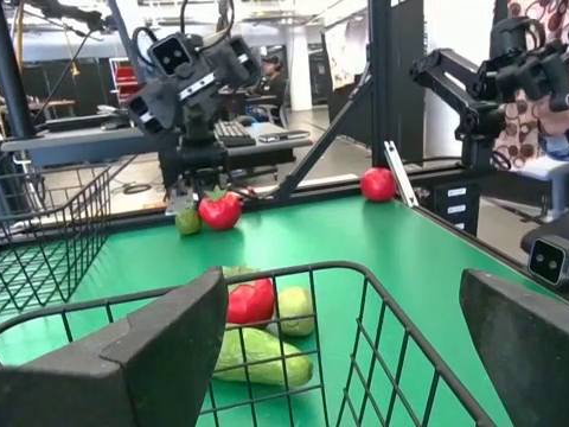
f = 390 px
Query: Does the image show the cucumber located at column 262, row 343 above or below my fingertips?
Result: below
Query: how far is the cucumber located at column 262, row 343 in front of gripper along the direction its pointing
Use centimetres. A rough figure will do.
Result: 17 centimetres
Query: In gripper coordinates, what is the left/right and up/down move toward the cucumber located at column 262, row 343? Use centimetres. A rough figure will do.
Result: left 5 centimetres and down 15 centimetres
